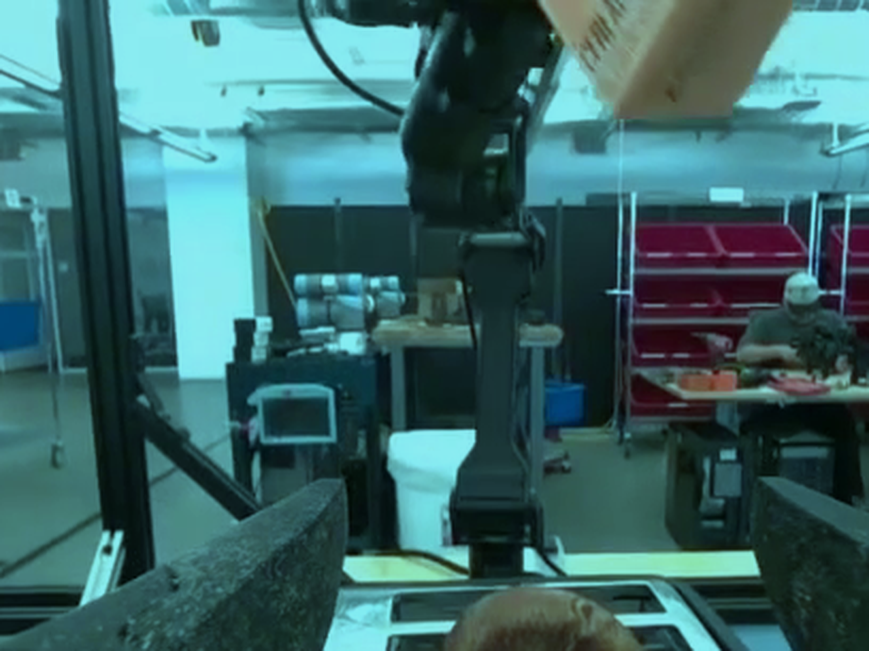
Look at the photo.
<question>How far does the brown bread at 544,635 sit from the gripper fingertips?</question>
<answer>19.1 centimeters.</answer>
